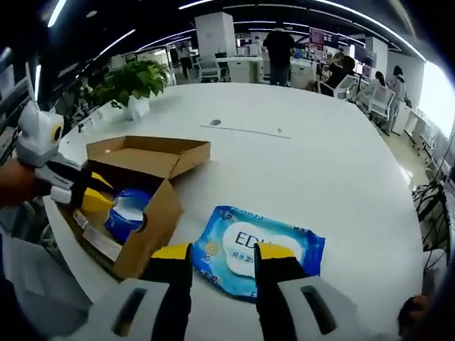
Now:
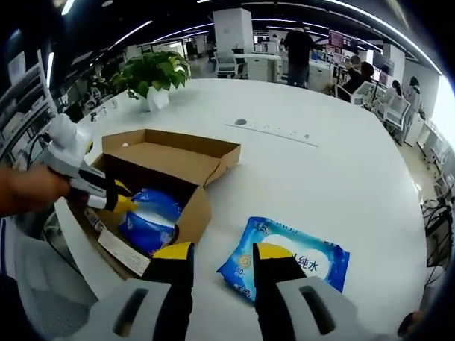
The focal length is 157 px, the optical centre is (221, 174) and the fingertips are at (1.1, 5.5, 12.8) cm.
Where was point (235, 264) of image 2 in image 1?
[201, 250]
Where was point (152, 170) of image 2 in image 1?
[128, 170]
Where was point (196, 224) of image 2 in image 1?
[165, 214]
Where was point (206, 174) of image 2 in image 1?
[170, 168]
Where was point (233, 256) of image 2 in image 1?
[199, 242]
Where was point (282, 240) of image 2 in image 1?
[248, 227]
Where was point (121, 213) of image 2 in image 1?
[104, 211]
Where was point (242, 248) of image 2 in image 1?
[207, 235]
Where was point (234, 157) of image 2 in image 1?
[203, 154]
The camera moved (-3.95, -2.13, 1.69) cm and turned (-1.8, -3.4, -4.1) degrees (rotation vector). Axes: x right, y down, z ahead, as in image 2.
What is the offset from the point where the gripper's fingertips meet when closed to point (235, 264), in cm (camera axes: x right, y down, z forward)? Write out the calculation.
In image 1: (201, 250)
Lens distortion: too large to triangulate
Depth ≈ 17.3 cm
Right of the camera ≈ 1.7 cm
Down from the camera ≈ 11.2 cm
From the fingertips = (right, down, depth) − fingertips = (1.7, 11.2, 17.3) − (1.1, 5.5, 12.8) = (0.6, 5.7, 4.5) cm
Between the fingers? no
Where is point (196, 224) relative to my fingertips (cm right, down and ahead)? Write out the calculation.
In image 1: (165, 214)
Lens distortion: too large to triangulate
Depth ≈ 21.4 cm
Right of the camera ≈ -3.5 cm
Down from the camera ≈ 7.0 cm
From the fingertips = (right, down, depth) − fingertips = (-3.5, 7.0, 21.4) − (1.1, 5.5, 12.8) = (-4.6, 1.5, 8.6) cm
Between the fingers? no
